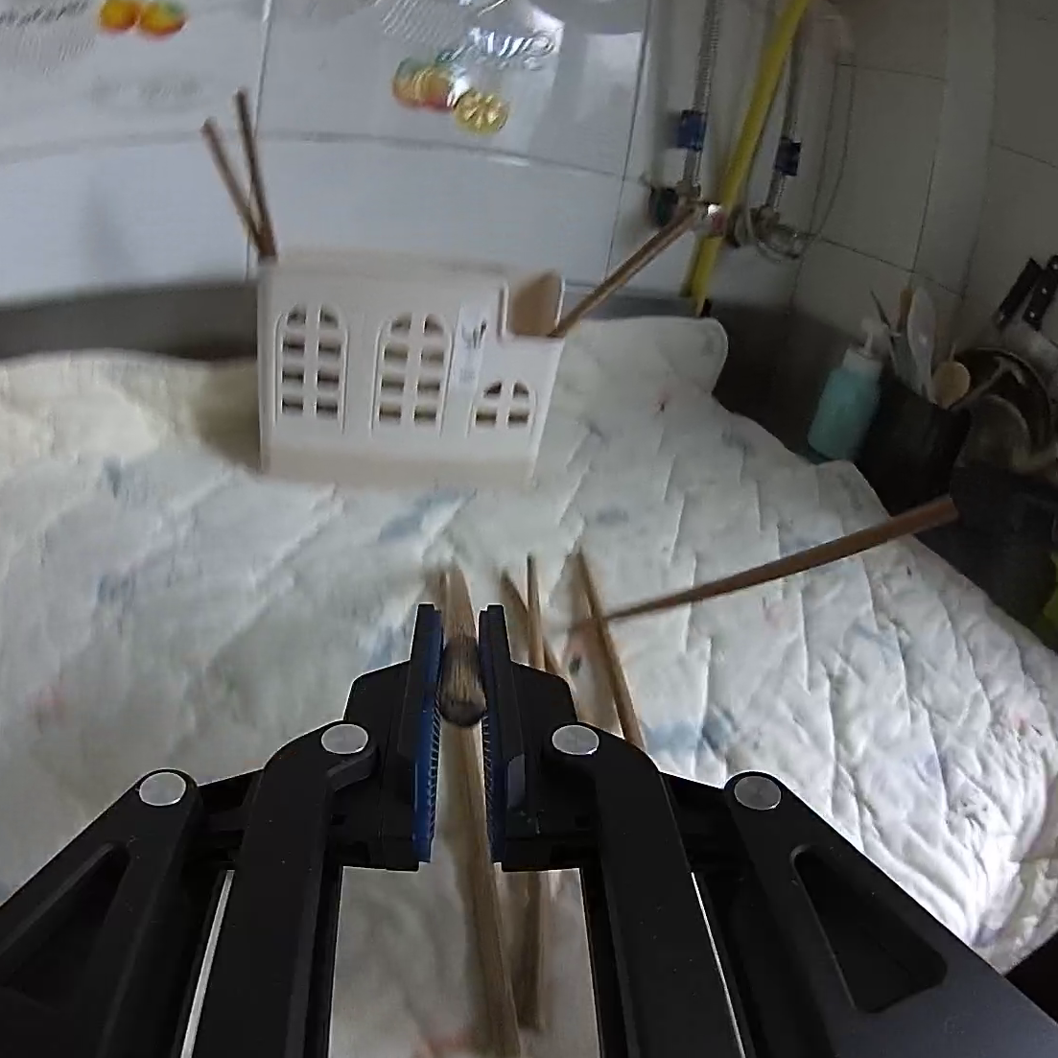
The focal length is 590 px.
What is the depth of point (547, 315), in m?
0.39
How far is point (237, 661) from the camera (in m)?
0.24
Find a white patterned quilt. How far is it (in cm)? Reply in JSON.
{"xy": [75, 583], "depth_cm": 25.8}
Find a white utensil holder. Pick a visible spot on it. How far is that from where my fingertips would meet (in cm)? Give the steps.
Where the fingertips would meet: at (463, 628), depth ≈ 13.1 cm
White utensil holder: at (406, 377), depth ≈ 35.3 cm
Ahead = object depth - fingertip depth = 35.3 - 13.1 = 22.2 cm
Right of the fingertips ≈ -3.5 cm
Down from the fingertips ≈ -9.3 cm
Straight-line distance = √(ahead² + right² + down²) = √(22.2² + (-3.5)² + (-9.3)²) = 24.3 cm
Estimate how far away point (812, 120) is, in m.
0.54
